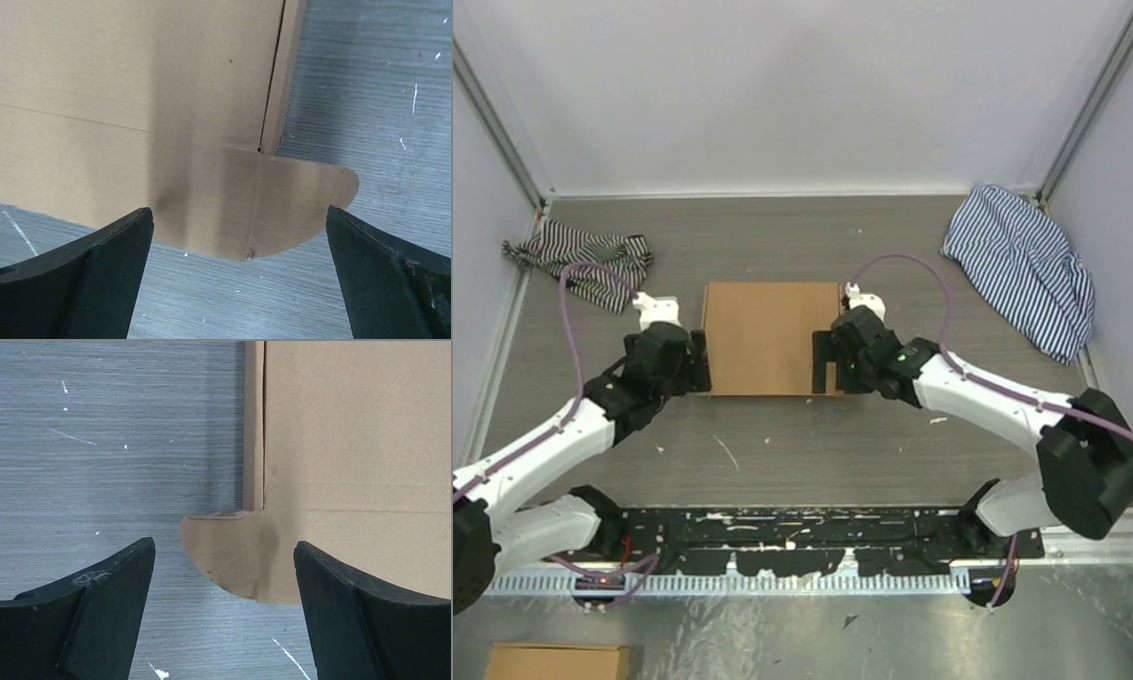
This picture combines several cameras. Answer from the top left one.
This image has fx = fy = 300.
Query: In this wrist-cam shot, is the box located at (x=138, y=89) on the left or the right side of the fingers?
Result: Left
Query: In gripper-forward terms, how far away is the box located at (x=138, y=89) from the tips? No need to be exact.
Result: Roughly 0.04 metres
